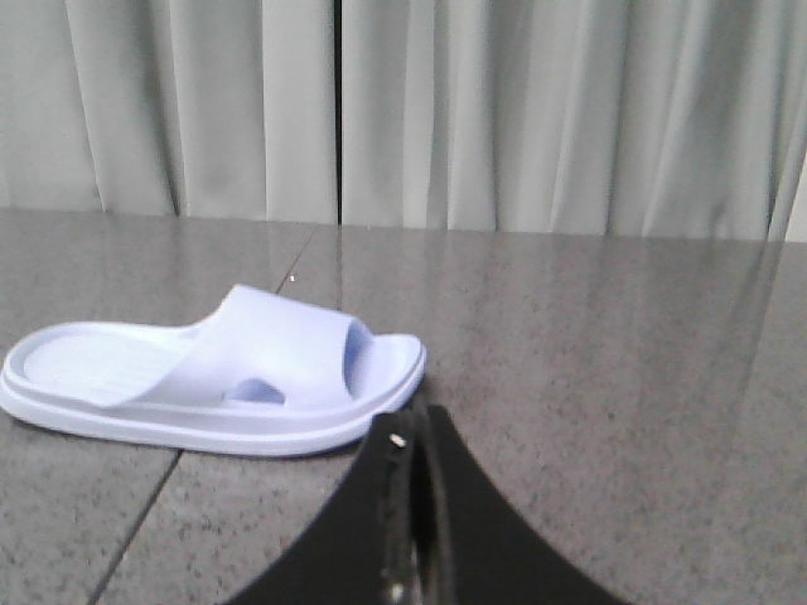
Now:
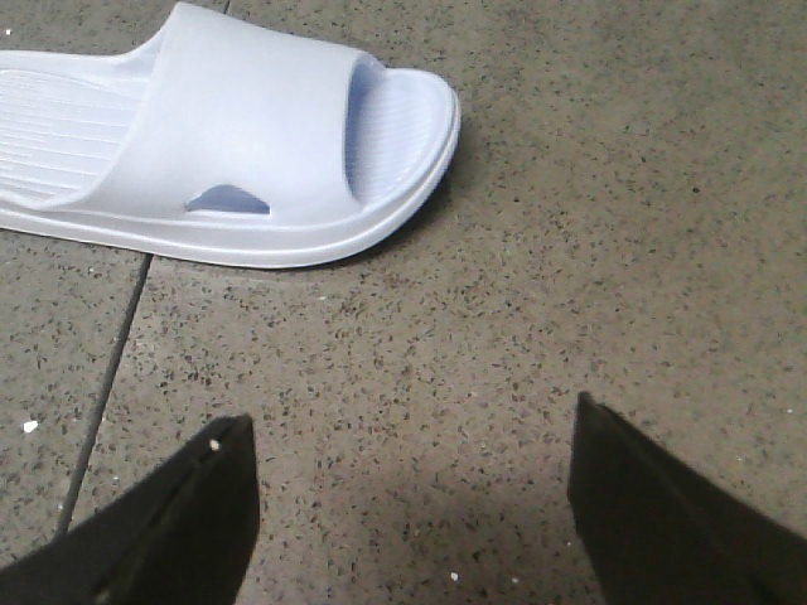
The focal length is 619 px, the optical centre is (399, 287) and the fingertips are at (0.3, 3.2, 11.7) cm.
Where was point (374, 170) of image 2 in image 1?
[364, 383]
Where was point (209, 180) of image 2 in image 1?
[245, 374]
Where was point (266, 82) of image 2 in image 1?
[293, 324]
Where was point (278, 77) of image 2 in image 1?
[301, 322]
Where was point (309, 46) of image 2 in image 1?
[323, 312]
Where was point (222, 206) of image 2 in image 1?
[250, 398]
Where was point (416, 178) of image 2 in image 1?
[394, 385]
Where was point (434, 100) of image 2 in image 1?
[407, 347]
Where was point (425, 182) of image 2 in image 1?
[401, 389]
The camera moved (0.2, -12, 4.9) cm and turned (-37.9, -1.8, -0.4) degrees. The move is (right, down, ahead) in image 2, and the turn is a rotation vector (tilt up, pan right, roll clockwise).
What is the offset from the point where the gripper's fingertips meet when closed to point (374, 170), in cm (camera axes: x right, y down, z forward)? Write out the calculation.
Match in image 1: (364, 383)
Lens distortion: small
Corrected for the turn = (364, 383) rotated by (37.9, 1.8, 0.4) degrees = (382, -57)
Parallax in y = -57 − 170 = -227 px
Pixels from centre = -57 − 287 = -344 px
Depth = (focal length × move down − pixels from centre × move ahead) ÷ parallax = (619 × (-12) − (-344) × 4.9) ÷ (-227) = (-7428 − (-1685.6)) ÷ (-227) = -5742.4 ÷ (-227) = 25.3 cm
Right of the camera = (x − centre x) × depth ÷ focal length = (374 − 399) × 25.3 ÷ 619 = -1.0 cm
Down from the camera = (y − centre y) × depth ÷ focal length = (170 − 287) × 25.3 ÷ 619 = -4.8 cm
From the fingertips = (right, down, depth) − fingertips = (-1.0, -4.8, 25.3) − (0.3, 3.2, 11.7) = (-1.3, -8.0, 13.6) cm
If I closed now, would that point be between the fingertips? no
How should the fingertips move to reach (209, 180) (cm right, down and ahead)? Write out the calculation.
Match in image 1: (245, 374)
Lens distortion: small
Corrected for the turn = (245, 374) rotated by (37.9, 1.8, 0.4) degrees = (247, -69)
Parallax in y = -69 − 180 = -249 px
Pixels from centre = -69 − 287 = -356 px
Depth = (focal length × move down − pixels from centre × move ahead) ÷ parallax = (619 × (-12) − (-356) × 4.9) ÷ (-249) = (-7428 − (-1744.4)) ÷ (-249) = -5683.6 ÷ (-249) = 22.8 cm
Right of the camera = (x − centre x) × depth ÷ focal length = (209 − 399) × 22.8 ÷ 619 = -7.0 cm
Down from the camera = (y − centre y) × depth ÷ focal length = (180 − 287) × 22.8 ÷ 619 = -3.9 cm
From the fingertips = (right, down, depth) − fingertips = (-7.0, -3.9, 22.8) − (0.3, 3.2, 11.7) = (-7.3, -7.1, 11.1) cm
If I closed now, would that point be between the fingertips? no
